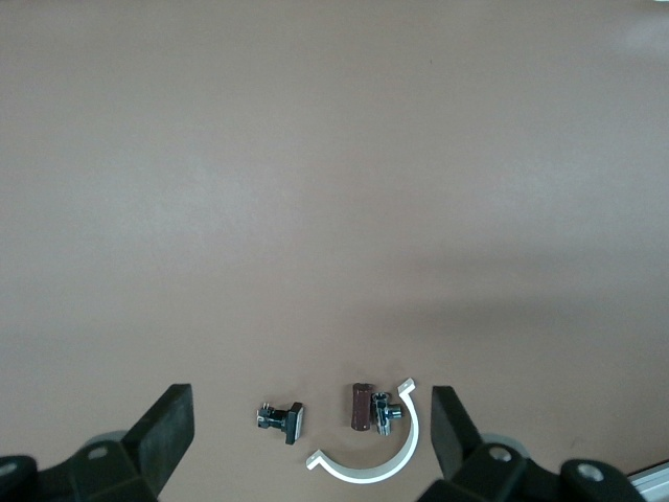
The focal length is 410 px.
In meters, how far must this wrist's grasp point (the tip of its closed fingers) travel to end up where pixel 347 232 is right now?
0.43

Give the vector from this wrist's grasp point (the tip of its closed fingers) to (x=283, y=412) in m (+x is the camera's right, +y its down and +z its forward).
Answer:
(-0.069, 0.168, 0.429)

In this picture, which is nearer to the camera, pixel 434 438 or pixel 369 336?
pixel 434 438

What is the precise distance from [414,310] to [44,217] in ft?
1.81

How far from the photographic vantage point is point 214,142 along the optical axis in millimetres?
575

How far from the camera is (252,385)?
59.9 cm

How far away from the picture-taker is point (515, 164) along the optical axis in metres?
0.58

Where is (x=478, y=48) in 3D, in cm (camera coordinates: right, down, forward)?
(19.8, -29.2, 56.8)

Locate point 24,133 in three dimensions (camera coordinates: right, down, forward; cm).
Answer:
(-44.6, -17.4, 57.2)

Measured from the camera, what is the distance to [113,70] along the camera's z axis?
1.859ft

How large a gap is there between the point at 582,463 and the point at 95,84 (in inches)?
26.94

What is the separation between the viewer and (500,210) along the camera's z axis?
0.58 metres

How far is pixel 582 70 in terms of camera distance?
571 millimetres

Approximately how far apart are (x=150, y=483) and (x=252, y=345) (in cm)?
48.7

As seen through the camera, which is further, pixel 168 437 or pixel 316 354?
pixel 316 354

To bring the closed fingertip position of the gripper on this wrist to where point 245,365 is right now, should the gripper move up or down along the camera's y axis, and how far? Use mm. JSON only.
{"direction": "down", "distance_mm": 100}

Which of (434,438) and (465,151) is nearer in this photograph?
(434,438)

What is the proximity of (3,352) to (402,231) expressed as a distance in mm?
613

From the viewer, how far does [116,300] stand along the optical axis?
590 millimetres

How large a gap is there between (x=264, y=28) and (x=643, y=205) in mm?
600

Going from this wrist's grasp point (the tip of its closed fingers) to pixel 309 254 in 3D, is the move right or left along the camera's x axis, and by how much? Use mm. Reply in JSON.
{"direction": "left", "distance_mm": 30}

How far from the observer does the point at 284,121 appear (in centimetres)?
57.3

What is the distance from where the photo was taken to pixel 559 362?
1.967ft

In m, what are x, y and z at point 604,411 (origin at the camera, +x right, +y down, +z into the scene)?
(0.402, 0.235, 0.605)

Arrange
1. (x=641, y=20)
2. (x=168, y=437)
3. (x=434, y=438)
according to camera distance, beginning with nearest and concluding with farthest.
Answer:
(x=168, y=437)
(x=434, y=438)
(x=641, y=20)

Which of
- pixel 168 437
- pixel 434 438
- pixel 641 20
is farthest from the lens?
pixel 641 20

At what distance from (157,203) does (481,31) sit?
0.52 meters
